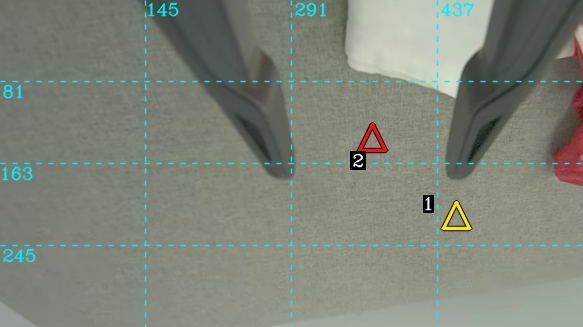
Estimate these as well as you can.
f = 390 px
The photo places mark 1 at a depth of twenty-nine centimetres.
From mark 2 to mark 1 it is eleven centimetres.
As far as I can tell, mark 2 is twenty-four centimetres from the camera.
